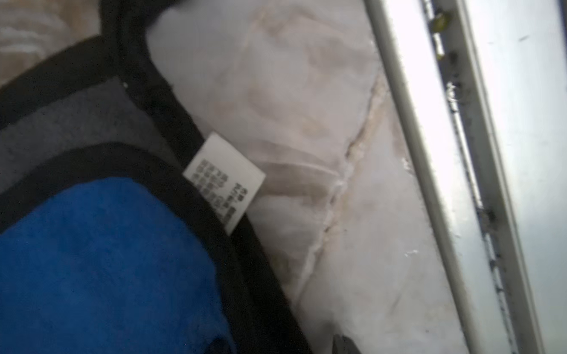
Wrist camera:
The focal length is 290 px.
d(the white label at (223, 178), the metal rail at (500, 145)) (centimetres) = 8.0
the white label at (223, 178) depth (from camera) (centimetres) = 8.9
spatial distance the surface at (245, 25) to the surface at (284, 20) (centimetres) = 1.1
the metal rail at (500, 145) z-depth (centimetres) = 8.0
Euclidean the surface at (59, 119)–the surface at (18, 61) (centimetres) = 2.3
